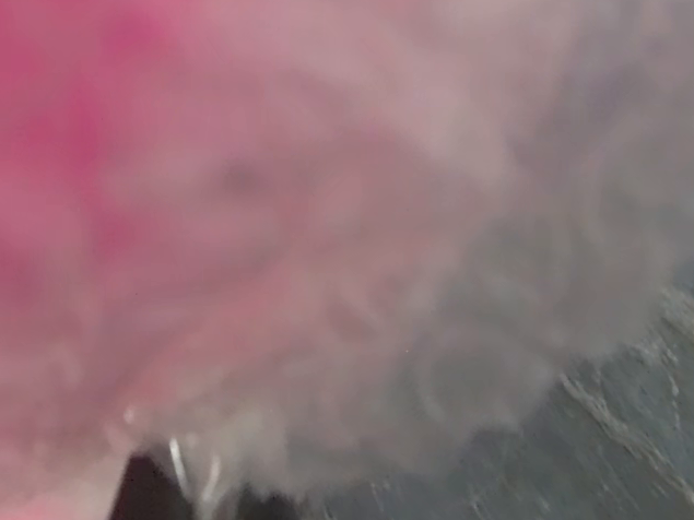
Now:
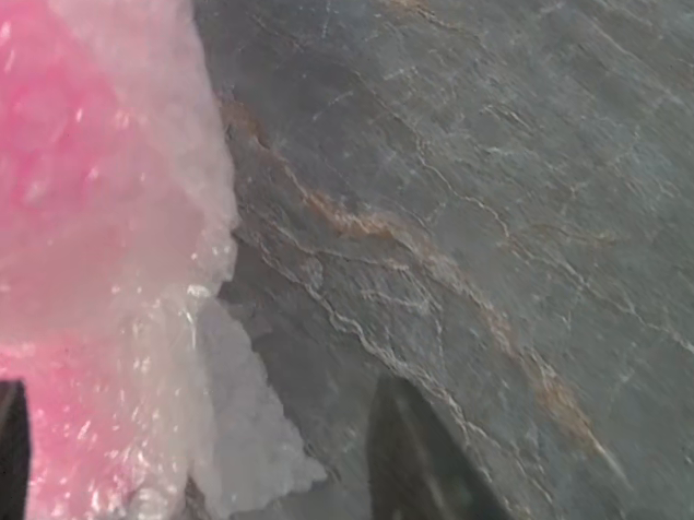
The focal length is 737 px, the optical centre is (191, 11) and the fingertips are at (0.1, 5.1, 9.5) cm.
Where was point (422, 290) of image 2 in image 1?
[650, 328]
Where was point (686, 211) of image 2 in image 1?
out of view
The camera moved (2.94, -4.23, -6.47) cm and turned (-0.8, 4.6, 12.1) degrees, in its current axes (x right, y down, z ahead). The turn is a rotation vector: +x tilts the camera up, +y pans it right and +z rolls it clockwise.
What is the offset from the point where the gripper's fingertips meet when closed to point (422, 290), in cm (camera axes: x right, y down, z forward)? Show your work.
In image 1: (650, 328)
Lens distortion: small
Corrected for the turn = (650, 328) rotated by (0.8, -4.6, -12.1) degrees = (621, 210)
Disparity in x = 621 − 422 = 199 px
Pixels from centre = 621 − 191 = 430 px
Depth = (focal length × move right − pixels from centre × move ahead) / disparity = (737 × 2.94 − 430 × (-6.47)) / 199 = (2166.78 − (-2782.1)) / 199 = 4948.88 / 199 = 24.9 cm
Right of the camera ≈ 7.8 cm
Down from the camera ≈ 8.8 cm
Offset = (right, down, depth) − fingertips = (7.8, 8.8, 24.9) − (0.1, 5.1, 9.5) = (7.7, 3.7, 15.4) cm
Between the fingers? no
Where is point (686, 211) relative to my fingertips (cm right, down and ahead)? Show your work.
In image 1: out of view, so can't triangulate
Estimated depth ≈ 27.1 cm
Right of the camera ≈ 18.2 cm
Down from the camera ≈ 6.9 cm
Offset = (right, down, depth) − fingertips = (18.2, 6.9, 27.1) − (0.1, 5.1, 9.5) = (18.1, 1.8, 17.6) cm
Between the fingers? no
